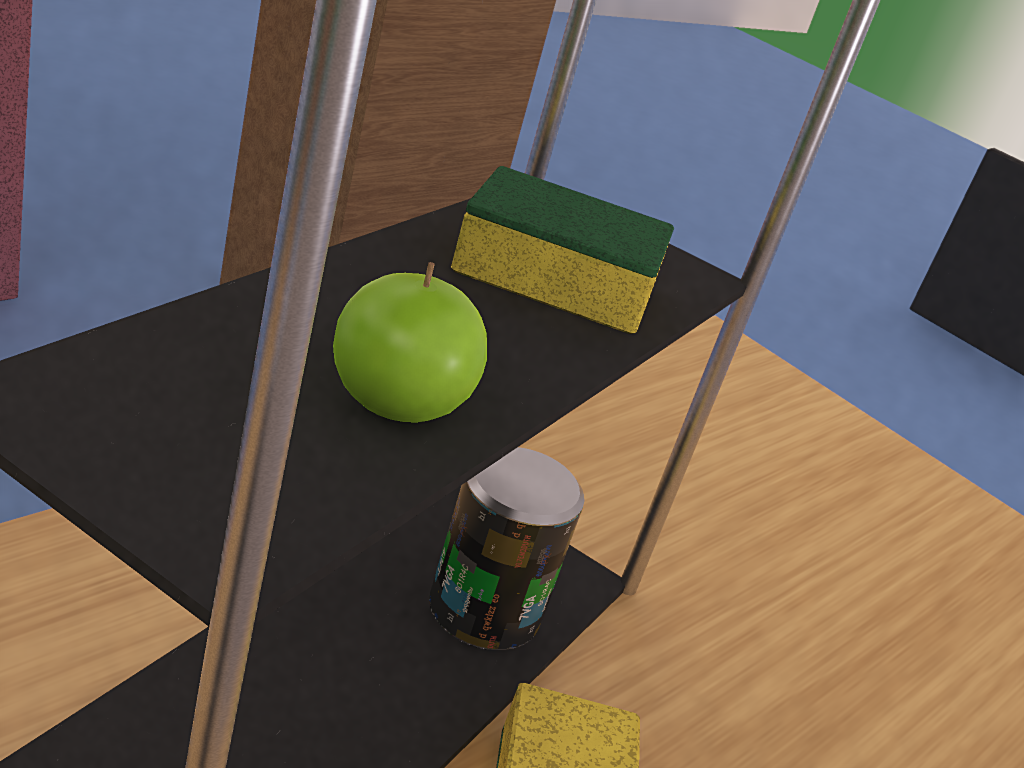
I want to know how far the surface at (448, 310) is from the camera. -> ~0.472 m
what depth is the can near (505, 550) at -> ~0.701 m
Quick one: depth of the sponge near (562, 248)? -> ~0.606 m
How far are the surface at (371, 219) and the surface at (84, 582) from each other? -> ~1.148 m
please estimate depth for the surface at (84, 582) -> ~0.716 m
